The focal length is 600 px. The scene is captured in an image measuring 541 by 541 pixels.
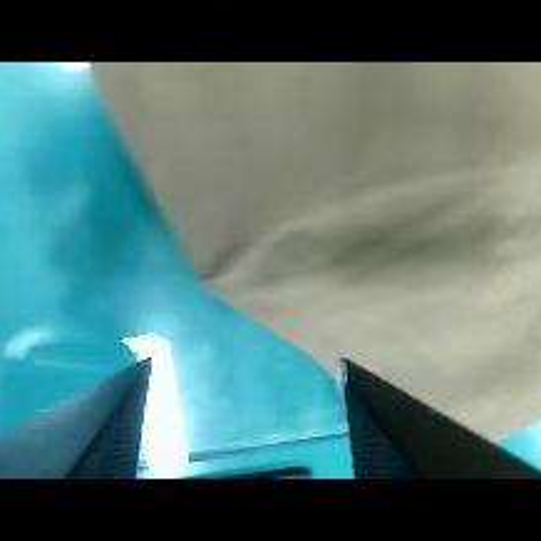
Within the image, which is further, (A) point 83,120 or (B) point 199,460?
(B) point 199,460

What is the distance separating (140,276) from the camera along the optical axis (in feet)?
0.639

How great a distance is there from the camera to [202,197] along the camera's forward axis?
0.178 m

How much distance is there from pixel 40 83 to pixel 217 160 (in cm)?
5.1

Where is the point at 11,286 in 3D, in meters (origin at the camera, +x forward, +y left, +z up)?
(0.190, 0.084, -0.005)

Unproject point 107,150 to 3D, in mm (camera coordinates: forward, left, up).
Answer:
(170, 46, 34)

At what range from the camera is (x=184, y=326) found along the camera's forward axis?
0.209 m

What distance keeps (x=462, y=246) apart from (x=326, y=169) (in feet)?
0.194

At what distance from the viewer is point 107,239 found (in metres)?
0.185

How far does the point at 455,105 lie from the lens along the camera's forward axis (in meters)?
0.174

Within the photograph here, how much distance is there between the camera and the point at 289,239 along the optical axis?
191mm

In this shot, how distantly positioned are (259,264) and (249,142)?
0.042 m

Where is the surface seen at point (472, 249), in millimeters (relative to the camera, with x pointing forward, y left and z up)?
(206, -69, 7)

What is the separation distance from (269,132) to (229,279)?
0.168ft

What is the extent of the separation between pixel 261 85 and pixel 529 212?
3.99 inches

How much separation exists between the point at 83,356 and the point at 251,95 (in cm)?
11.0

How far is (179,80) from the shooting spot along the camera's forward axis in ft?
0.519

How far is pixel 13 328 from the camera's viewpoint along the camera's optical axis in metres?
0.199

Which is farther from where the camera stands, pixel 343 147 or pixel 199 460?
pixel 199 460

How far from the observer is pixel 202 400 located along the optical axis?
9.07 inches
